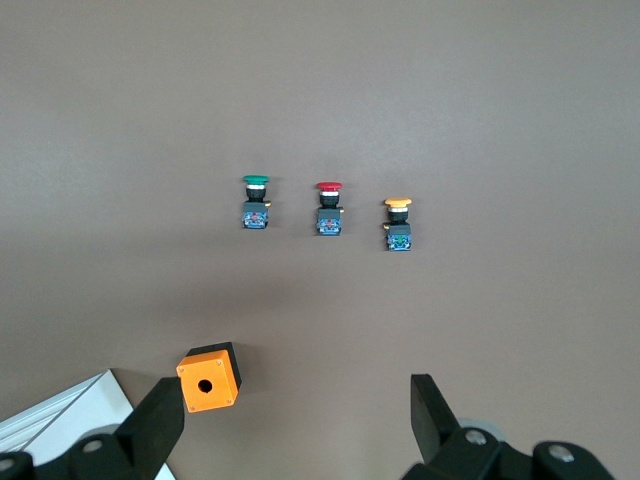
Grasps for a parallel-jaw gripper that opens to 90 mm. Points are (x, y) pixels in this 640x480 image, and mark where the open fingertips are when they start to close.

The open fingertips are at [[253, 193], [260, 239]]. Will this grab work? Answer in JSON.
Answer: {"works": false, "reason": "finger_hits_object"}

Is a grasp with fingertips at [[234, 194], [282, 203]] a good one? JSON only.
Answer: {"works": true}

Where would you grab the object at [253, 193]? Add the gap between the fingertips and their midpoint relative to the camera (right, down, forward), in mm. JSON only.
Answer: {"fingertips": [[239, 200], [276, 201]], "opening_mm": 56, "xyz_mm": [-98, -62, 591]}

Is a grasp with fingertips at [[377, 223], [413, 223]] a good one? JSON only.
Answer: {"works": true}

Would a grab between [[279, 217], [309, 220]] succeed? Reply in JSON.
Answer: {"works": false, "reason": "misses"}

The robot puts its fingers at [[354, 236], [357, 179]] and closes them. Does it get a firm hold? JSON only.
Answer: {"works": false, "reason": "misses"}

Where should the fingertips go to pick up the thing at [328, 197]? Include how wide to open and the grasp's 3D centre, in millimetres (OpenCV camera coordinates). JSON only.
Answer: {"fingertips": [[312, 208], [349, 209]], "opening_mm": 57, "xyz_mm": [13, -50, 592]}

